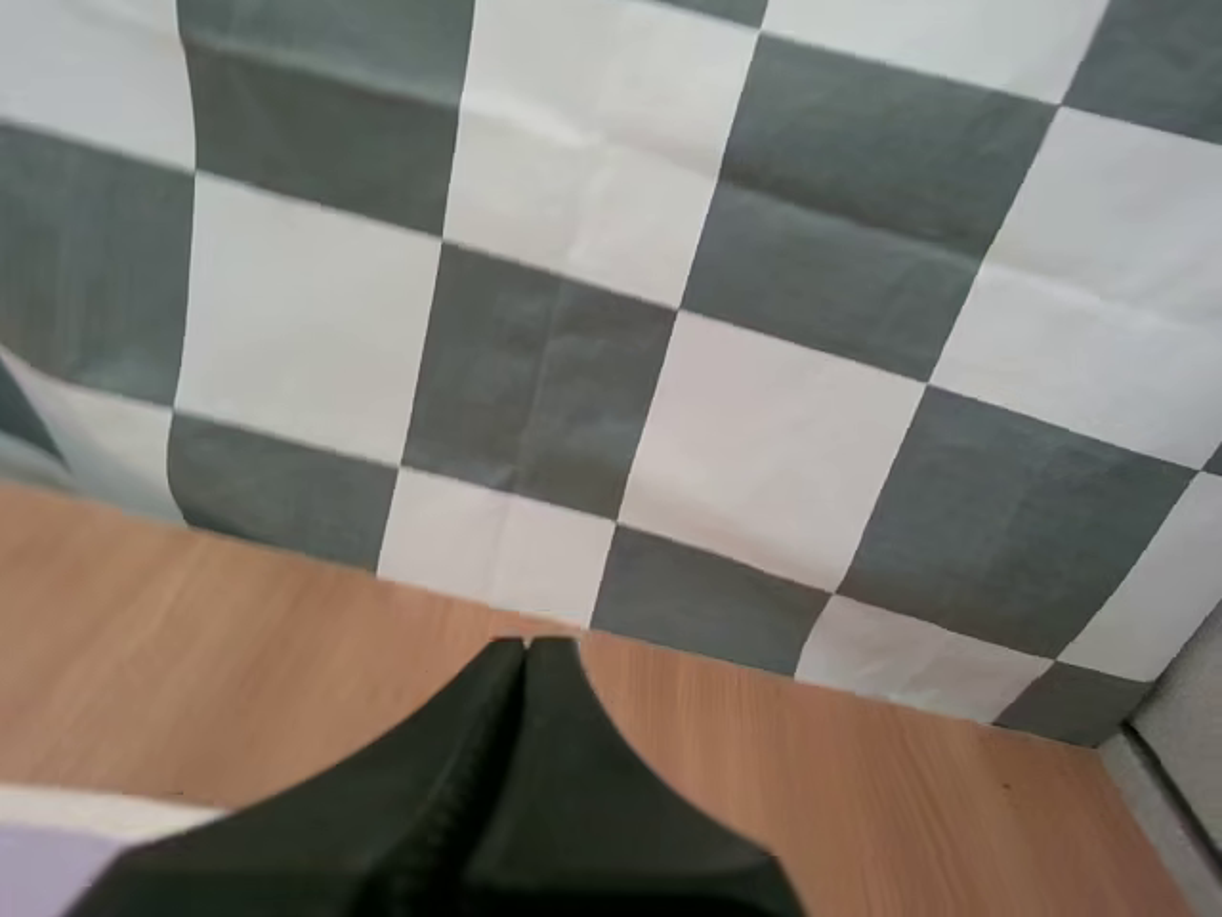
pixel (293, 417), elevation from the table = 91 mm
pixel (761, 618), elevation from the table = 42 mm
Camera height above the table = 373 mm
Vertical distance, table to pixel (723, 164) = 317 mm
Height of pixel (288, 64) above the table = 304 mm
